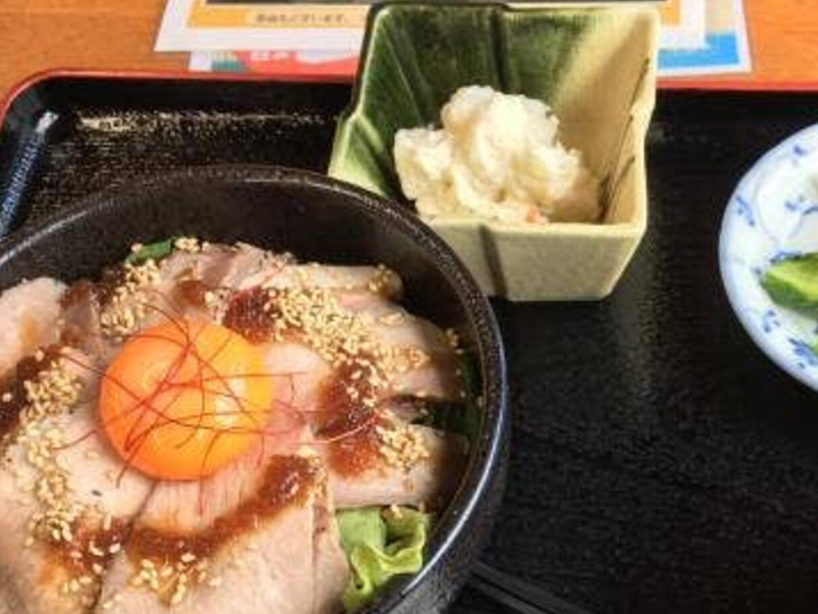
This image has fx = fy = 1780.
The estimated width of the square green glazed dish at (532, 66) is 83 mm.
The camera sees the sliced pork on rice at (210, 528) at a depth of 450 mm.
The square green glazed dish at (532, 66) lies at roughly 552 mm from the camera.
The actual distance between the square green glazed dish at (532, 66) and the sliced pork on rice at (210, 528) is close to 191 mm.
